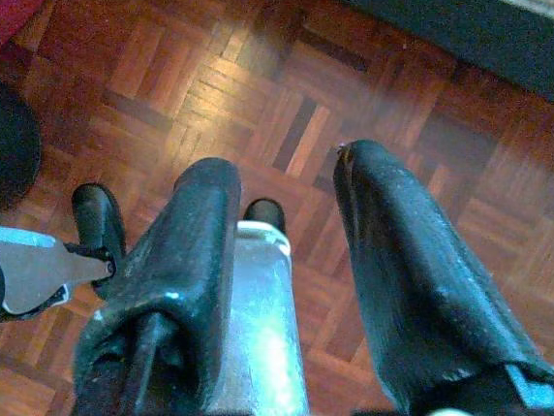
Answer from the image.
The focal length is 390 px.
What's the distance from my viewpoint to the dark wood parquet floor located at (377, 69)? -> about 0.64 m
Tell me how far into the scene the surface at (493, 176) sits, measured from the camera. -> about 0.66 m
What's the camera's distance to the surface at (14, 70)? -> about 0.63 m
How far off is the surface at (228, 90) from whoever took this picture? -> about 0.64 m
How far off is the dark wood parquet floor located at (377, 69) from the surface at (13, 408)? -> about 0.88 m
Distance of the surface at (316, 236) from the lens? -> about 0.67 m
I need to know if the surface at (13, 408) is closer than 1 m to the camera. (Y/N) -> Y
